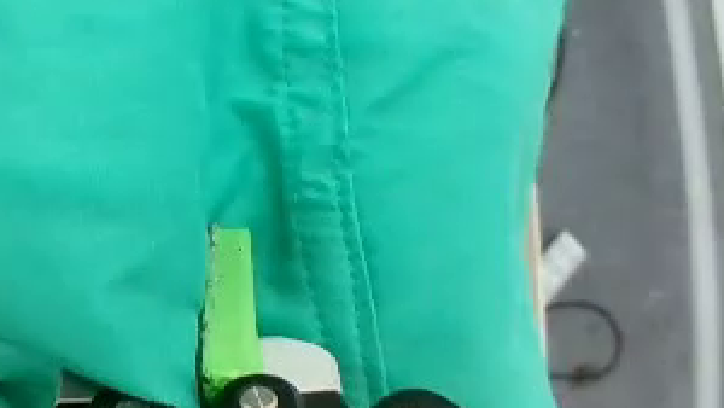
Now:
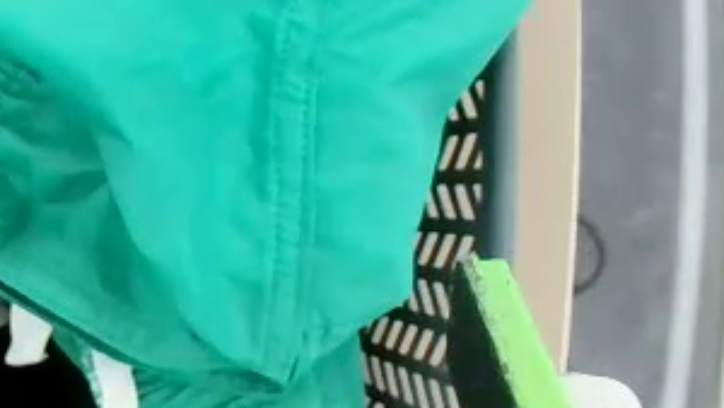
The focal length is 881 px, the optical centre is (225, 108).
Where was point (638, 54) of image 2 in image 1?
[635, 138]
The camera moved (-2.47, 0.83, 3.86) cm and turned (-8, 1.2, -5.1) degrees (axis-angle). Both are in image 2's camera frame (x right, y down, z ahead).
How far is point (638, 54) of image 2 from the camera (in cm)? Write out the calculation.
In image 1: (635, 138)
Lens distortion: too large to triangulate
Depth ~ 149.0 cm
